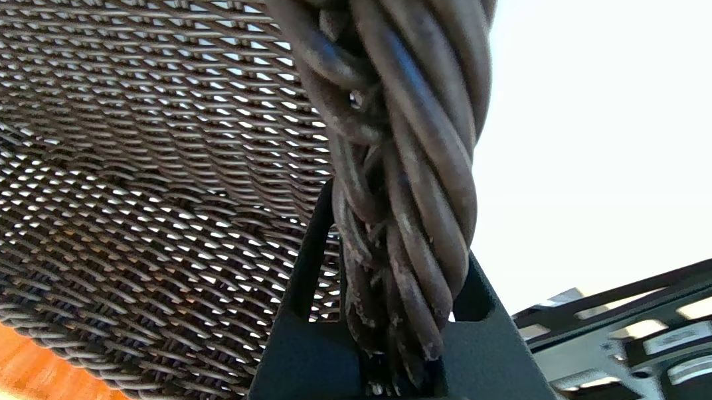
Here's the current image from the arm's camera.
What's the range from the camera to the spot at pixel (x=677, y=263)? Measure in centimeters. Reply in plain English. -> The distance between the lens and the spot at pixel (x=677, y=263) is 28.7 centimeters.
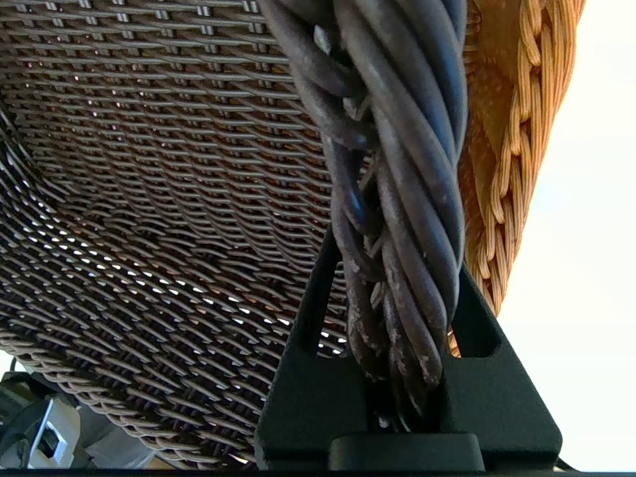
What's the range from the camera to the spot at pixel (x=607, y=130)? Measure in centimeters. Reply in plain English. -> The distance between the lens and the spot at pixel (x=607, y=130) is 21.3 centimeters.
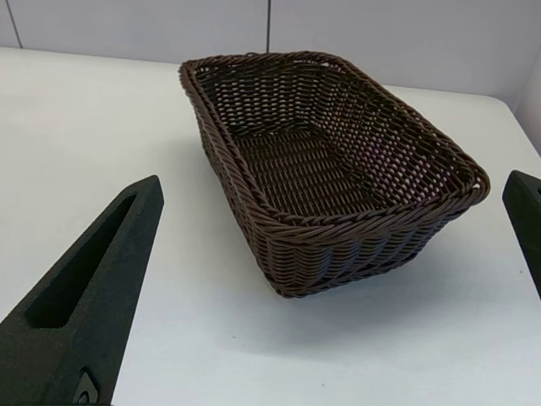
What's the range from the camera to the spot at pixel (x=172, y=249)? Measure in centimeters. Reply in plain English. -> The distance between the lens and the spot at pixel (x=172, y=249) is 37.9 centimeters.
